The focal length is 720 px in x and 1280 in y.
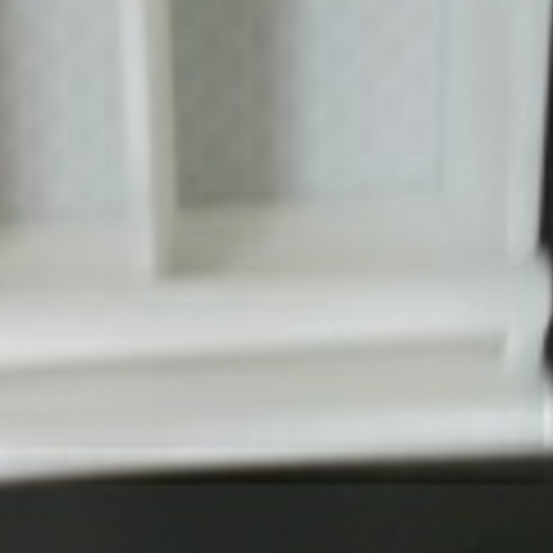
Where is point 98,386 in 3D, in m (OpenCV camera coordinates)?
(-0.027, 0.010, 0.110)

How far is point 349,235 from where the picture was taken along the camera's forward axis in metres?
0.160

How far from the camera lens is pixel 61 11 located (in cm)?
14.8

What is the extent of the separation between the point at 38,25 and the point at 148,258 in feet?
0.174

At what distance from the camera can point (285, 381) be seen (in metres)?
0.110

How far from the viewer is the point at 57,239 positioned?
0.154m

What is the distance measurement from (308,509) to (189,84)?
6.5cm

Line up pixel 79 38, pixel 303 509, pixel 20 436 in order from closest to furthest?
pixel 20 436, pixel 79 38, pixel 303 509

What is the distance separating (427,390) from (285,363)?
0.021 meters

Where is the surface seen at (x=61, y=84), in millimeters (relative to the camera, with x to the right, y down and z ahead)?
(-46, -23, 151)

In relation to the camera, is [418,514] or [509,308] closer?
[509,308]

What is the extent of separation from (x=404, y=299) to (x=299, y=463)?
0.069m

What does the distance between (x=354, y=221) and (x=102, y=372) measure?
0.068m

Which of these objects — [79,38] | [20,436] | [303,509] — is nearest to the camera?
[20,436]

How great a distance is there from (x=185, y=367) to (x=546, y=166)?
9.1cm

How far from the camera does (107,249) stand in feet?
0.503

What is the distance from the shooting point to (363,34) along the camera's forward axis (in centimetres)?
15.3

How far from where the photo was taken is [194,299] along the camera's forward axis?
0.110m

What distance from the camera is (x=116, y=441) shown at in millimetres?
106

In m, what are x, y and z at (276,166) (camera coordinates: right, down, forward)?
(0.000, -0.014, 0.158)

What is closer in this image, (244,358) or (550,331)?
(244,358)

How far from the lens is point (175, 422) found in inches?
4.21
